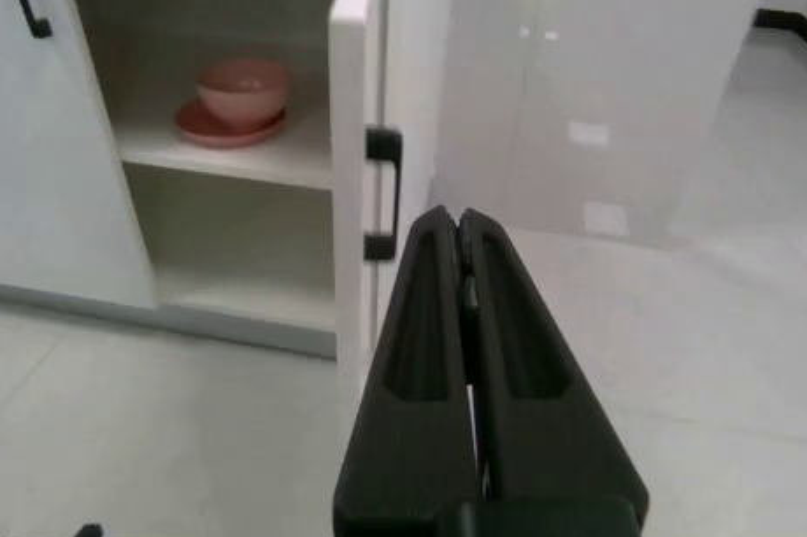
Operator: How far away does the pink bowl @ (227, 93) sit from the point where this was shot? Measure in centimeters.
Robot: 83.8
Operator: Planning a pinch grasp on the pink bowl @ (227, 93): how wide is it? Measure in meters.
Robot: 0.126
